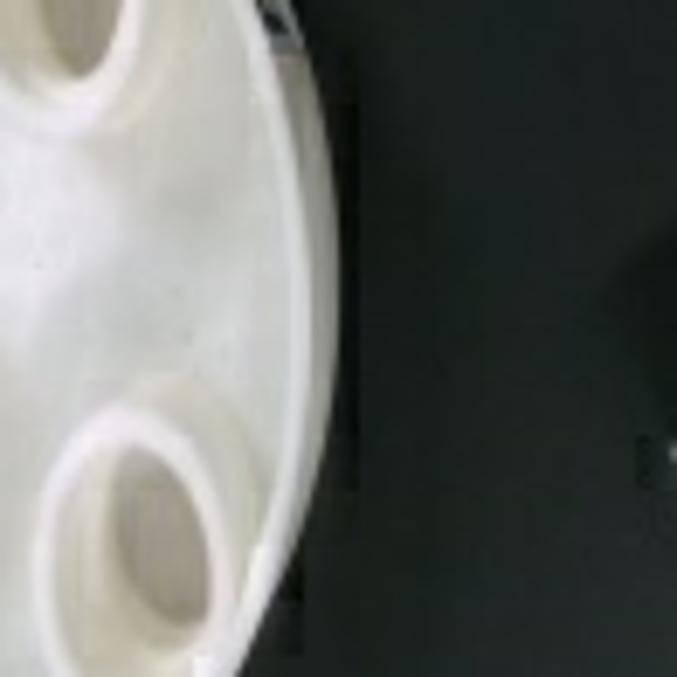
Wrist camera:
Q1. Quick sanity check: pixel 300,100 more than 9.1 cm out from the camera?
A1. Yes.

Q2. Between pixel 300,100 and pixel 438,424, what's the distance?
A2. 4.3 cm.

Q3. Can you tell how far pixel 659,639 is from the camera?
A3. 19.7 cm.

Q4. how far pixel 362,473 from pixel 659,639
A4. 5.8 cm.

Q5. What's the spatial distance between pixel 259,466 and pixel 113,597?
A5. 2.8 cm.

Q6. For this image, determine the depth of pixel 362,473.
A6. 20.3 cm.

Q7. Along the viewing direction, how far away is pixel 259,466?
A7. 19.4 cm.

Q8. what is distance of pixel 286,348 to the camera
A8. 19.2 cm.

